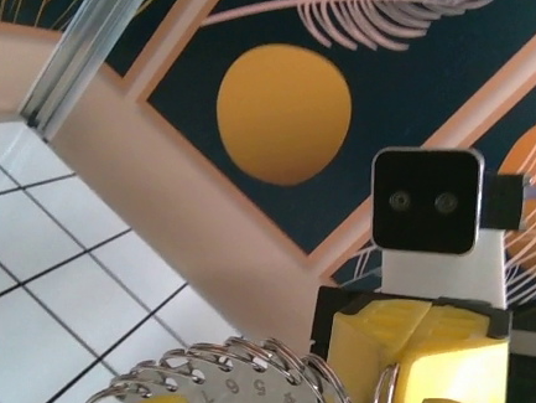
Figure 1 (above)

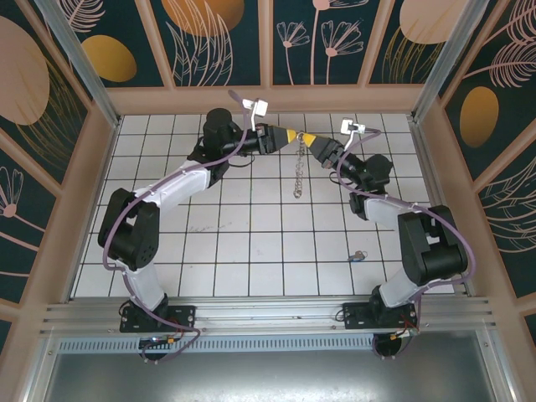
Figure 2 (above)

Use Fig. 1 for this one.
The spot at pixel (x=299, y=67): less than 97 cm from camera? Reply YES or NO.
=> YES
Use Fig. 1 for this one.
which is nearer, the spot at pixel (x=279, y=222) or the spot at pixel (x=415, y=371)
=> the spot at pixel (x=415, y=371)
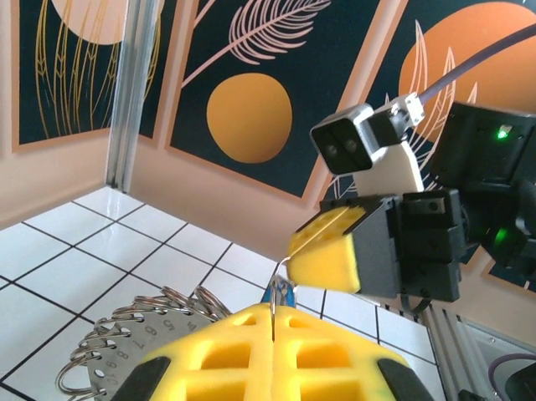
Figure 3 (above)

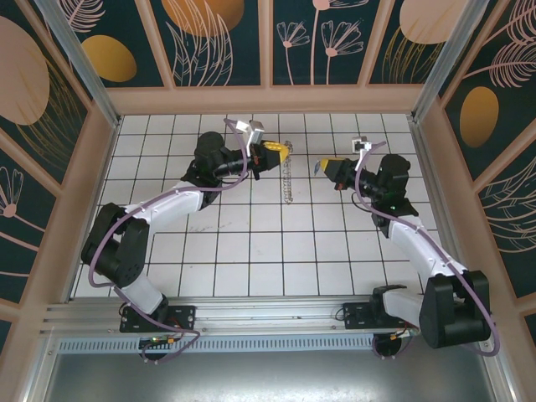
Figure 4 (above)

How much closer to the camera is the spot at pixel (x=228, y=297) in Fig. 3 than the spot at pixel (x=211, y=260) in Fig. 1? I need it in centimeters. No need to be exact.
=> 20 cm
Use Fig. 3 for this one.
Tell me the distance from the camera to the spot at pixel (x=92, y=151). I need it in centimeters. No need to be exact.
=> 67 cm
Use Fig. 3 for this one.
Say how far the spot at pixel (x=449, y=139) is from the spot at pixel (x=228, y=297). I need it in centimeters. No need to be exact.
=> 39 cm
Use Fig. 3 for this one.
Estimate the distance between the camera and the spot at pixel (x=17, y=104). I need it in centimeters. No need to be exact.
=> 48 cm
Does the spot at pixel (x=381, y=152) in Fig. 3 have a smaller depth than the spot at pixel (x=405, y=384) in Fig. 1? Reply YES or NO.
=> NO
